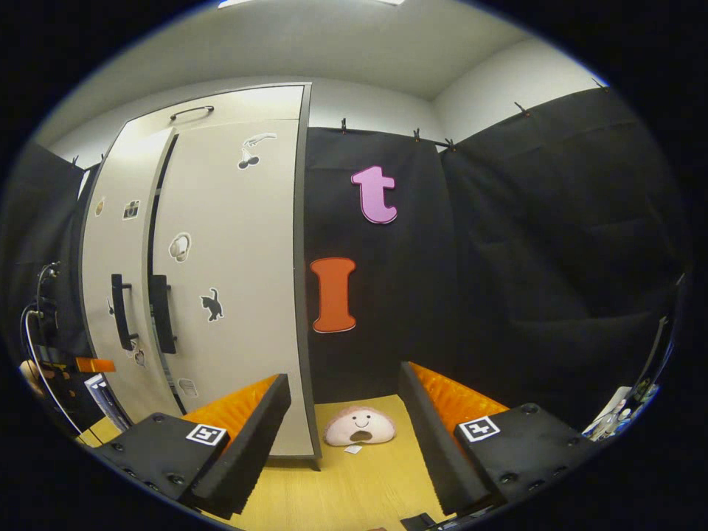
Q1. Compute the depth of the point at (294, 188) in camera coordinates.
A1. Around 397mm.

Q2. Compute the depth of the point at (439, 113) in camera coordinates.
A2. Around 1684mm.

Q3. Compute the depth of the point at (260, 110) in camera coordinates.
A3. Around 401mm.

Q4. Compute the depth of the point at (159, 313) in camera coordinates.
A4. Around 281mm.

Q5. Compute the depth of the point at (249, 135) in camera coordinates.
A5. Around 381mm.

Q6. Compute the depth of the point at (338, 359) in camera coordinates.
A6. Around 882mm.

